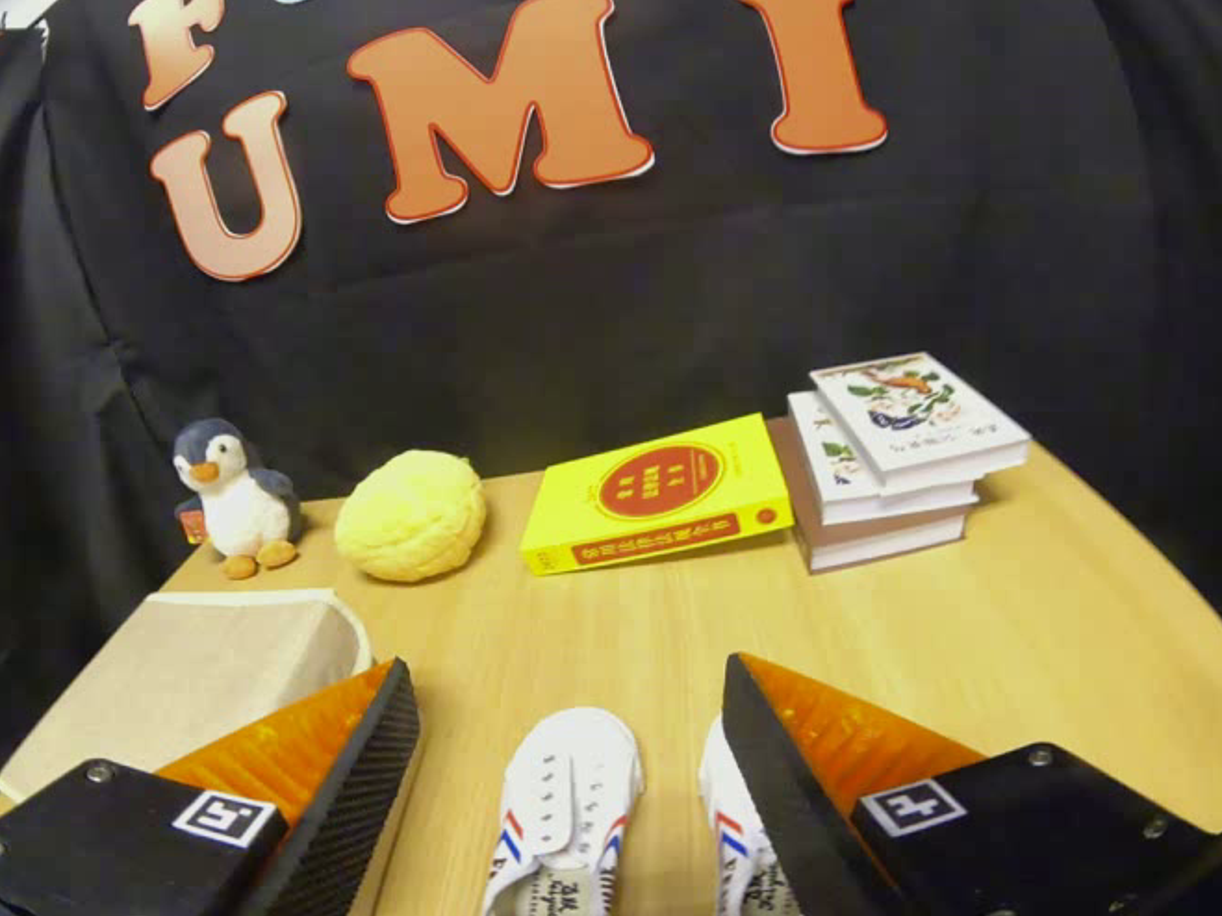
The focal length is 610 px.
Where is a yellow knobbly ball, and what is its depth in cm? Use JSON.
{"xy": [408, 523], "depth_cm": 59.7}
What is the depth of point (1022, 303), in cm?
69.3
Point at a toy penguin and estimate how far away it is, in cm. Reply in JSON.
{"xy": [243, 505], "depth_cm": 70.4}
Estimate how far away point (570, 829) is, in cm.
25.8
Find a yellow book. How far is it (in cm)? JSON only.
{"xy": [664, 496], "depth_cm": 57.9}
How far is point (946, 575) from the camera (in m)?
0.44
